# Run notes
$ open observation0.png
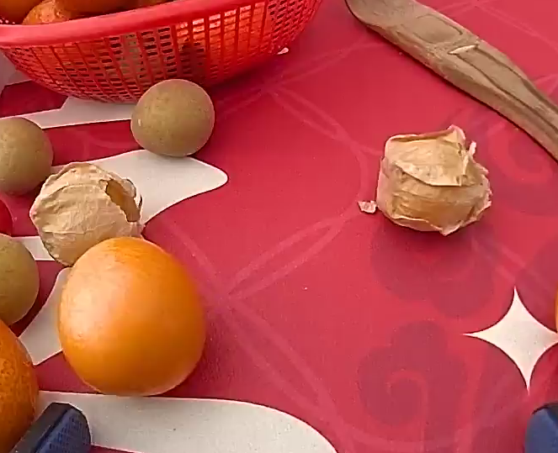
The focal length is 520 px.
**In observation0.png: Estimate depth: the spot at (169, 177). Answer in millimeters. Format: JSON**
{"value_mm": 162}

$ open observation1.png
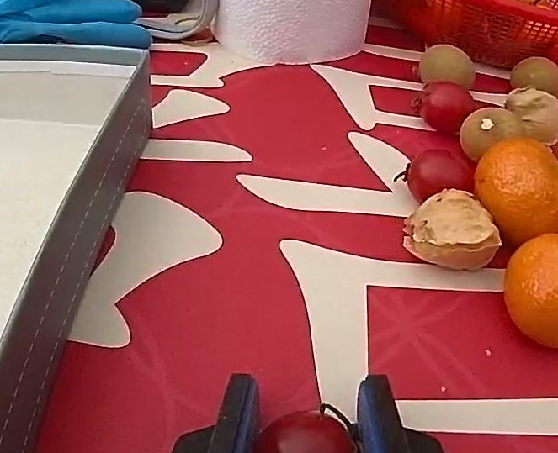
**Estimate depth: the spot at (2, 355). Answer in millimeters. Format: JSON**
{"value_mm": 91}

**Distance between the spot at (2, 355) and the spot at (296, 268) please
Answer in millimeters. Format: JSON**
{"value_mm": 90}

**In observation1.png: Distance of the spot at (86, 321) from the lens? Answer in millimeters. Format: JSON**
{"value_mm": 138}

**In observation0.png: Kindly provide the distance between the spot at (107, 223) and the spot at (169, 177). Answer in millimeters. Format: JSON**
{"value_mm": 39}

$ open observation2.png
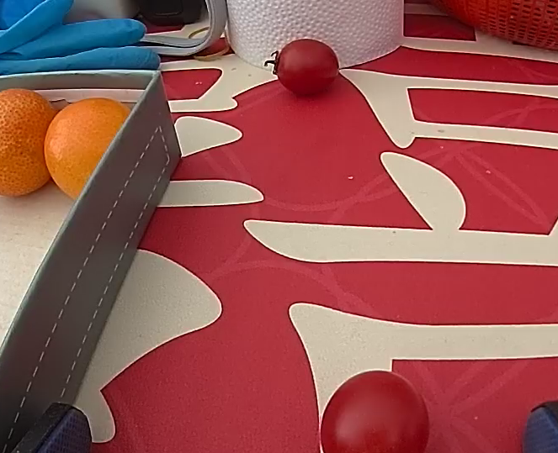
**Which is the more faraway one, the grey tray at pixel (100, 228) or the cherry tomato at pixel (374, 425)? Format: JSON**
{"value": "grey tray"}

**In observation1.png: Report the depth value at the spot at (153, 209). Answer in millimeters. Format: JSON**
{"value_mm": 169}

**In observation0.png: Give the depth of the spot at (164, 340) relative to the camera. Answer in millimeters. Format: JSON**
{"value_mm": 100}

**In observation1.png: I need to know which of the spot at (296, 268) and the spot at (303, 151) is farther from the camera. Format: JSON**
{"value": "spot at (303, 151)"}

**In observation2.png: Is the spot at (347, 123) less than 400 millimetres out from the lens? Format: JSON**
{"value": true}

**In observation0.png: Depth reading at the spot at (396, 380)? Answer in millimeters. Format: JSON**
{"value_mm": 116}

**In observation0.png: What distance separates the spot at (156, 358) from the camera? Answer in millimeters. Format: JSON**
{"value_mm": 100}

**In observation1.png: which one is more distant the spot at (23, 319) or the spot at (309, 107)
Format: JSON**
{"value": "spot at (309, 107)"}

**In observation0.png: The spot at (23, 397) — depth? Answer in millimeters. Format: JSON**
{"value_mm": 101}

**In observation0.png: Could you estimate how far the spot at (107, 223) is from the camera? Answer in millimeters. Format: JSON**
{"value_mm": 128}

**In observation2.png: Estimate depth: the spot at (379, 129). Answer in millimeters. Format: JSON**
{"value_mm": 178}

